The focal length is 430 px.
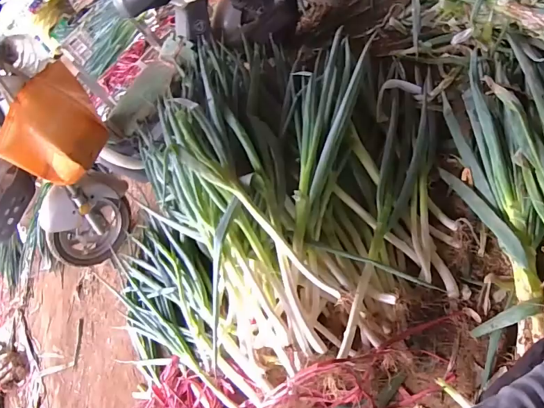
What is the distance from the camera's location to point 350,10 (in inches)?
61.77

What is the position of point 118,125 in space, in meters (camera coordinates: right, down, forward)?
(-0.536, -0.269, 1.379)

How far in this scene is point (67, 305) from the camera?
1.671m

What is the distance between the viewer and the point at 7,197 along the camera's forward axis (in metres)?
1.126

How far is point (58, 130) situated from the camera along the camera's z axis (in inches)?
40.13

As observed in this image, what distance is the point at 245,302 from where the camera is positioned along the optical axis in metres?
0.891

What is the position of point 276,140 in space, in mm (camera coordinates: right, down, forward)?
(7, -145, 979)

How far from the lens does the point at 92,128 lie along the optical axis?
109.5cm

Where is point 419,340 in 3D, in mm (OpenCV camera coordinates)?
(296, 281, 808)

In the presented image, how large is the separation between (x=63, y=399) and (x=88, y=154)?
39.39 inches

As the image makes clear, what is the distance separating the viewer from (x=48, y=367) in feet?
5.154

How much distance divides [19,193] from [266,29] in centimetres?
96.6

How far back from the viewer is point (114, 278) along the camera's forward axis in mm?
1553

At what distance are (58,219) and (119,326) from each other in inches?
16.83

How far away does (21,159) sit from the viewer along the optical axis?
1.025 meters
